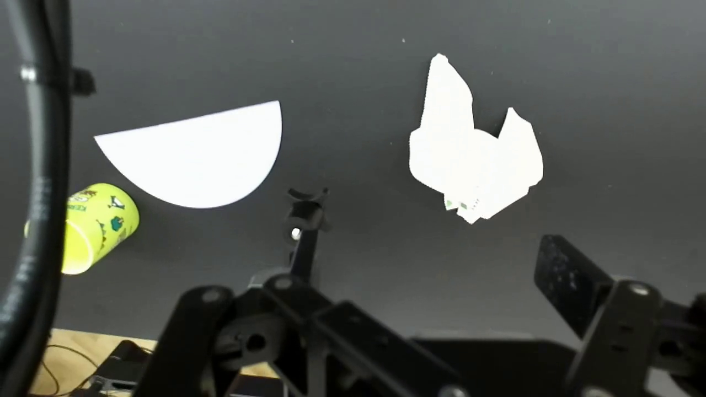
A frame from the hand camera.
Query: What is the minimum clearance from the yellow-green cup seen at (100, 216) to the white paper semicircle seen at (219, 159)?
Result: ~0.7 in
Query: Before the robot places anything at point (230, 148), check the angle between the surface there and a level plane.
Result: ~0 deg
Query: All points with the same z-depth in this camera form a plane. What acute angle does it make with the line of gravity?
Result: ~64 deg
